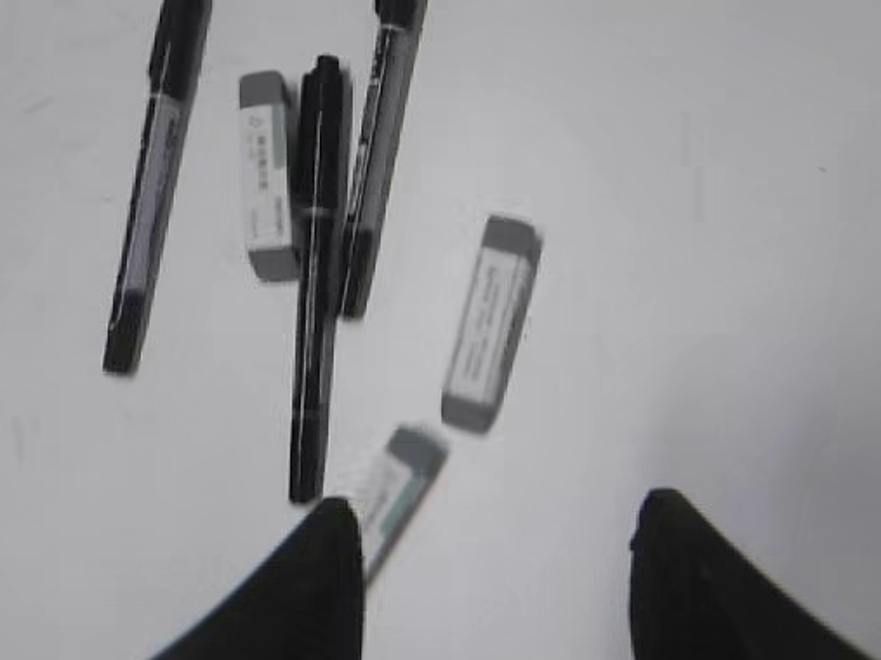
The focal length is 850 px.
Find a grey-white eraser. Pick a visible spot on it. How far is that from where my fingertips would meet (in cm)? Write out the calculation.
Where the fingertips would meet: at (499, 564), depth ≈ 12.1 cm
Grey-white eraser: at (266, 105), depth ≈ 26.1 cm
Ahead = object depth − fingertip depth = 26.1 − 12.1 = 14.0 cm
Right of the fingertips ≈ -7.2 cm
Down from the fingertips ≈ -11.1 cm
Distance = √(ahead² + right² + down²) = √(14.0² + (-7.2)² + (-11.1)²) = 19.3 cm
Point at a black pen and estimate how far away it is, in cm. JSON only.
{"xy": [178, 47], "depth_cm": 27.1}
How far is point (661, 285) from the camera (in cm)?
24.9
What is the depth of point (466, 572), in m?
0.255
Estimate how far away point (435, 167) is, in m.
0.262
